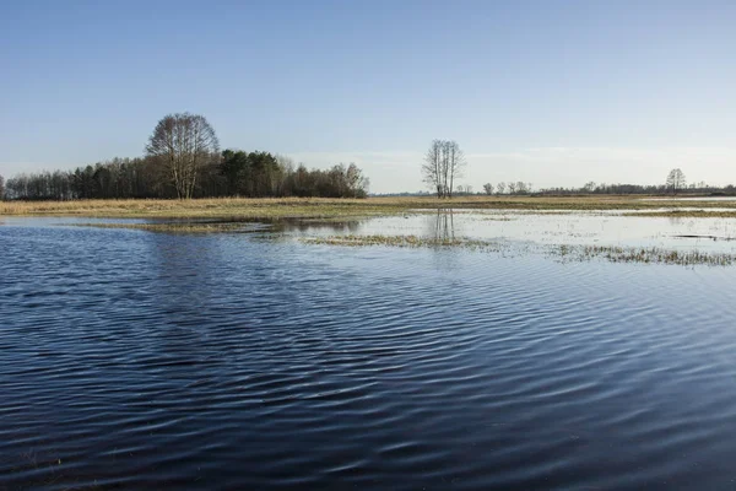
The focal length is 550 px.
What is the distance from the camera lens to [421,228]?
142 ft

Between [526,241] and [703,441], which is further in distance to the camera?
[526,241]

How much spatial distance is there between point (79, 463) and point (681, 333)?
11643 mm

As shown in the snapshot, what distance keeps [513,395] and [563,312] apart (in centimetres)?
638

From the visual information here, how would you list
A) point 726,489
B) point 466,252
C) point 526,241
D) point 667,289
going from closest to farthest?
point 726,489
point 667,289
point 466,252
point 526,241

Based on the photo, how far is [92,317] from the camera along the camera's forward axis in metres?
12.9

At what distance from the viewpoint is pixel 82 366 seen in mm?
9219

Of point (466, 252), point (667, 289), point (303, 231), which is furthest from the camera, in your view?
point (303, 231)

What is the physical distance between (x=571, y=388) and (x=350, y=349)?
398 centimetres

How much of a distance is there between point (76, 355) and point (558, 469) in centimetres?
831

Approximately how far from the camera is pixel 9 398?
7.66 meters

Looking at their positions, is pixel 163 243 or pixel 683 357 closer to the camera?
pixel 683 357

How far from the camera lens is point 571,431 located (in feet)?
22.5

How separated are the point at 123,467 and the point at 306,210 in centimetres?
6738

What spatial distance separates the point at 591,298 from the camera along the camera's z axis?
613 inches

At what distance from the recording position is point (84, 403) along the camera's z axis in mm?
7539

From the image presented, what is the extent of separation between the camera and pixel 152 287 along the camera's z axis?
17047 mm

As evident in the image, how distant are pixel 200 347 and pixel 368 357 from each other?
129 inches

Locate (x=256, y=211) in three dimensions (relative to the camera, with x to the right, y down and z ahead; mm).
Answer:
(-14119, -4290, 69562)

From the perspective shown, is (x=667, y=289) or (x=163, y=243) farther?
(x=163, y=243)

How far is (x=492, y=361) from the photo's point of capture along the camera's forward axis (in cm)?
970

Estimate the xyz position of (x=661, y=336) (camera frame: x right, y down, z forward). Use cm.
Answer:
(624, 194, 1162)

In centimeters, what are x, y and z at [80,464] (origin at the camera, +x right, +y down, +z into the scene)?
(-303, 231, 577)
